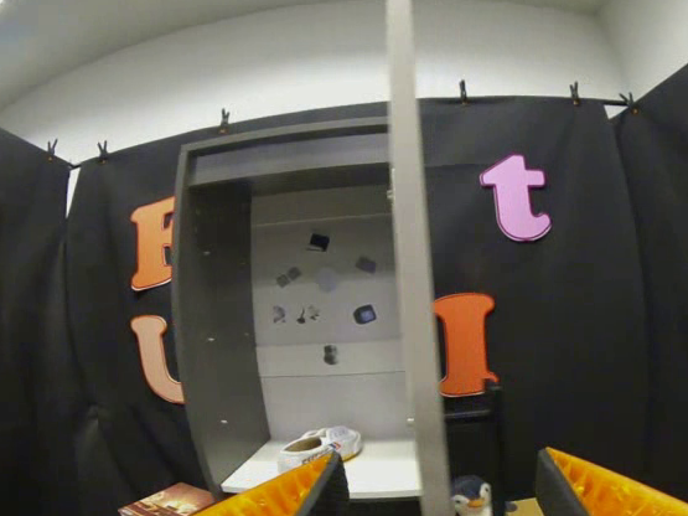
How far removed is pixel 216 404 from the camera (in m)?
0.609

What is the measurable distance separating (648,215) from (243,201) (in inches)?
40.03

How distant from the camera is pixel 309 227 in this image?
33.63 inches

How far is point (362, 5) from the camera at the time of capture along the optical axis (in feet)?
4.621

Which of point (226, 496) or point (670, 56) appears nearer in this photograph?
point (226, 496)

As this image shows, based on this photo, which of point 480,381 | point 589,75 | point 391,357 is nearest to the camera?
point 391,357

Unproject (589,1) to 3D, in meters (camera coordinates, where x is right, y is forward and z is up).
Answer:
(1.010, 1.282, 1.443)

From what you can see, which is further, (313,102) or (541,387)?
(313,102)

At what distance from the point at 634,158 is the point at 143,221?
146.4cm

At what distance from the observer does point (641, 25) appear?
3.469ft

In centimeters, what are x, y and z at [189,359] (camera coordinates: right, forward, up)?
(-24.1, 56.7, -16.4)

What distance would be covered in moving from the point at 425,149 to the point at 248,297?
0.636 metres

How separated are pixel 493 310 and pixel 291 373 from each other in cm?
50.8

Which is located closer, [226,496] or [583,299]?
[226,496]

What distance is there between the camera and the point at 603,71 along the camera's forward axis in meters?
1.228

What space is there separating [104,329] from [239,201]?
714 millimetres

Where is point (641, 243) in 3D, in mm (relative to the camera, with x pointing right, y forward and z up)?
(791, 885, 61)

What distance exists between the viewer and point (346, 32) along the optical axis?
4.431 feet

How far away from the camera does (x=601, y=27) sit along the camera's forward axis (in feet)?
4.212

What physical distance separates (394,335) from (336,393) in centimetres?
18.1

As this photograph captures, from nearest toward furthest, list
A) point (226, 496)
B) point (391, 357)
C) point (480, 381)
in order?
point (226, 496)
point (391, 357)
point (480, 381)

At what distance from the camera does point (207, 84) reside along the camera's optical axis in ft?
4.438

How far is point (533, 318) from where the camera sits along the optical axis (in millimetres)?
900
